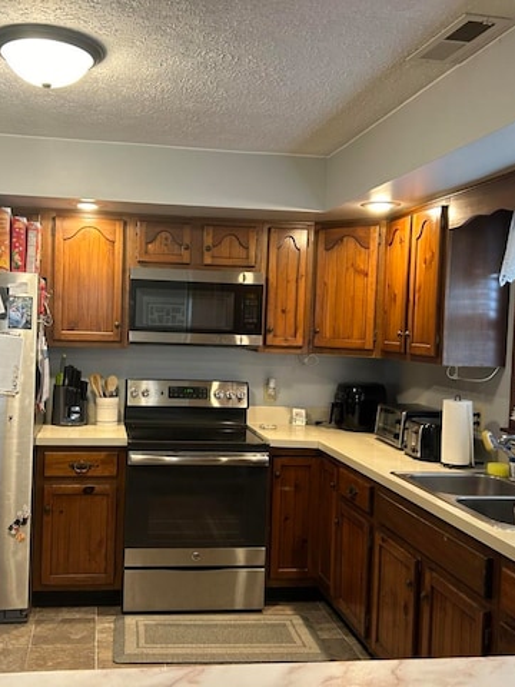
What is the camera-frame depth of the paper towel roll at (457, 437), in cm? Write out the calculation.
Edge pixels: (457, 398), (457, 467)
True size across the view ≈ 30.7 cm
Apparent size = 467 - 398 = 69 px
Focal length ≈ 660 px
Distance from the camera = focal length × true size / apparent size = 660 × 30.7 / 69 = 293.7 cm
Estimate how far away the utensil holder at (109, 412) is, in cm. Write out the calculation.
Edge pixels: (107, 397), (107, 424)
True size across the view ≈ 15.8 cm
Apparent size = 424 - 397 = 27 px
Distance from the camera = focal length × true size / apparent size = 660 × 15.8 / 27 = 386.2 cm
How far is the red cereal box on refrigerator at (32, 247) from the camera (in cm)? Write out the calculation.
Edge pixels: (34, 221), (33, 273)
True size across the view ≈ 26.5 cm
Apparent size = √((34 - 33)² + (273 - 221)²) = 52 px
Distance from the camera = focal length × true size / apparent size = 660 × 26.5 / 52 = 336.3 cm
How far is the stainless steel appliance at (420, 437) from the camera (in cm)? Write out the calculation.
Edge pixels: (423, 417), (424, 461)
True size across the view ≈ 20.3 cm
Apparent size = √((424 - 423)² + (461 - 417)²) = 44 px
Distance from the camera = focal length × true size / apparent size = 660 × 20.3 / 44 = 304.5 cm
